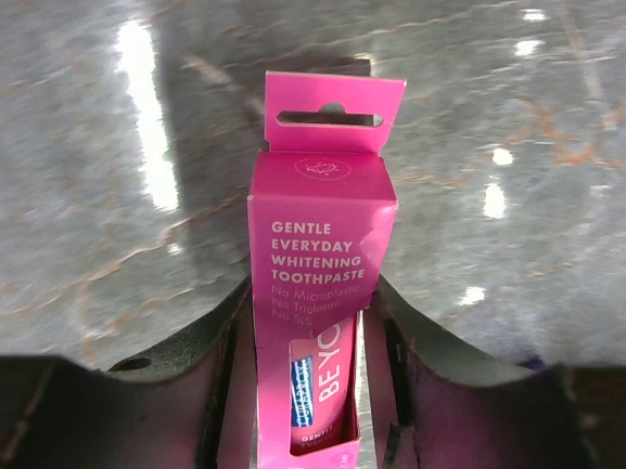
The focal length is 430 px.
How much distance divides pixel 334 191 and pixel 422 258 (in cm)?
6.8

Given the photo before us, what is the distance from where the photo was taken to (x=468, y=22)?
120mm

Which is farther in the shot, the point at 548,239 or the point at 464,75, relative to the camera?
the point at 548,239

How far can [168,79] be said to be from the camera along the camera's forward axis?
11.4cm

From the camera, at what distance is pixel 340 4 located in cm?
11.2

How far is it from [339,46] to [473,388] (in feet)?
0.33

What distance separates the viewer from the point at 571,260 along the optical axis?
175 millimetres

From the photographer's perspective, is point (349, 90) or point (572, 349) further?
point (572, 349)

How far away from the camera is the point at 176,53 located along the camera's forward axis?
0.366ft

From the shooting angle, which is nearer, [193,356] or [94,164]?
[193,356]

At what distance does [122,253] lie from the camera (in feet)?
0.45

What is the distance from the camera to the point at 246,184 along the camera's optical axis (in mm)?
133

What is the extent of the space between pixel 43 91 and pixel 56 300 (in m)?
0.07

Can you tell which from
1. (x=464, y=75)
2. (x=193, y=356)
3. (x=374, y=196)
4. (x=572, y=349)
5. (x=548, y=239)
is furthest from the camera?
(x=572, y=349)

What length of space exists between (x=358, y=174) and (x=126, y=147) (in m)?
0.07

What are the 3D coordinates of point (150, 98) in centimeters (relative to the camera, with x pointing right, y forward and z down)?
(-4.4, 11.6, -3.7)

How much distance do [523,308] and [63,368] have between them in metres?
0.19

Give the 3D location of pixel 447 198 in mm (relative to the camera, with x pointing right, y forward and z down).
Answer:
(48, 149, -13)

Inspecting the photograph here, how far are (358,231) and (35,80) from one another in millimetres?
92

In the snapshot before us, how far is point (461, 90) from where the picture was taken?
5.12 inches

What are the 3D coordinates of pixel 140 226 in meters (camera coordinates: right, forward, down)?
(-0.054, 0.134, -0.002)

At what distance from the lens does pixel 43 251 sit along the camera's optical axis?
0.13 metres

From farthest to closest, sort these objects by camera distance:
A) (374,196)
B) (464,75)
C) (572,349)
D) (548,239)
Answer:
(572,349), (548,239), (464,75), (374,196)
